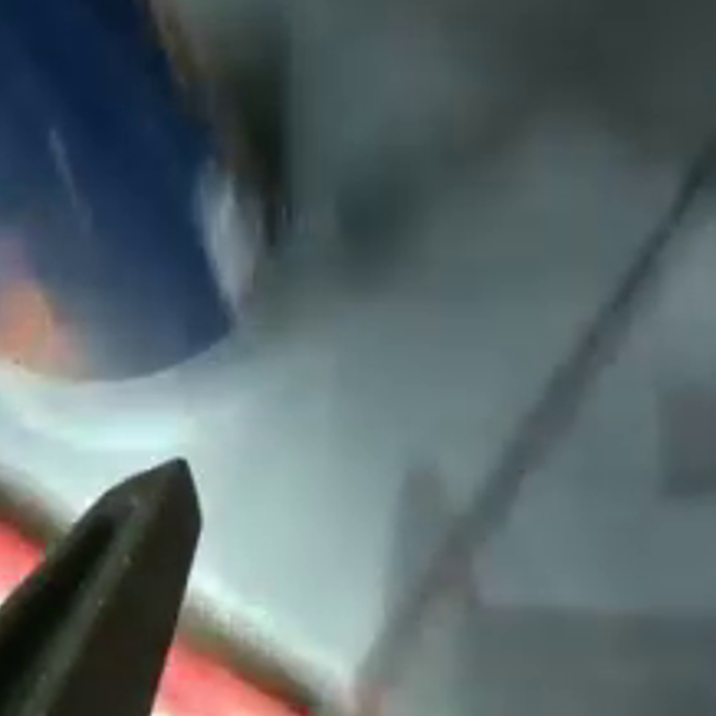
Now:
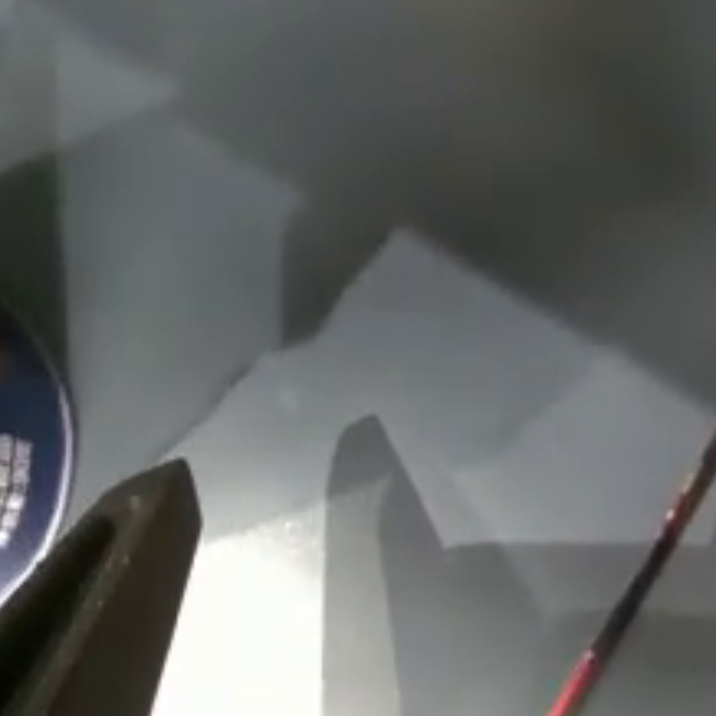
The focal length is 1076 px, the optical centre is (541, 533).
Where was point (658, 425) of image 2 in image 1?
[629, 215]
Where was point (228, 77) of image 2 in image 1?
out of view
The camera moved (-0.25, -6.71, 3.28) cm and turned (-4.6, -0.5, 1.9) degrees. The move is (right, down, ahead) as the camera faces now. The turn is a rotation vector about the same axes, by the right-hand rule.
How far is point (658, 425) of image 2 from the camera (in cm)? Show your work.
Same point in image 1: (629, 215)
Lens distortion: small
Without the rotation = (629, 215) rotated by (4.6, 0.5, -1.9) degrees = (629, 115)
Parallax in y = 115 - 425 = -310 px
Pixels from centre = 115 - 533 = -418 px
Depth = (focal length * move down - pixels from centre * move ahead) / parallax = (1076 * (-6.71) - (-418) * 3.28) / (-310) = (-7219.96 - (-1371.04)) / (-310) = -5848.92 / (-310) = 18.9 cm
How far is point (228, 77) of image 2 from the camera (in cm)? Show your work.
Same point in image 1: out of view, so can't triangulate
Depth: about 19.3 cm
